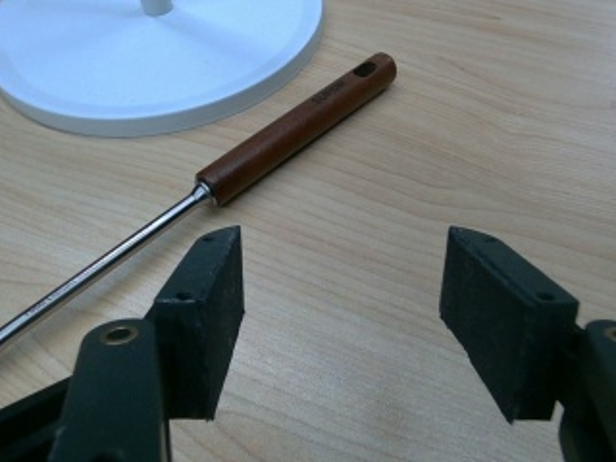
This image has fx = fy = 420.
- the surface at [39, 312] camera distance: 15.3 centimeters
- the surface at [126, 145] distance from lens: 21.2 centimeters
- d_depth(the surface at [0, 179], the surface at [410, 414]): 6.1 centimeters
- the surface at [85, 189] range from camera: 19.7 centimeters
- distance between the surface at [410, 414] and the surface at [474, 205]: 9.6 centimeters
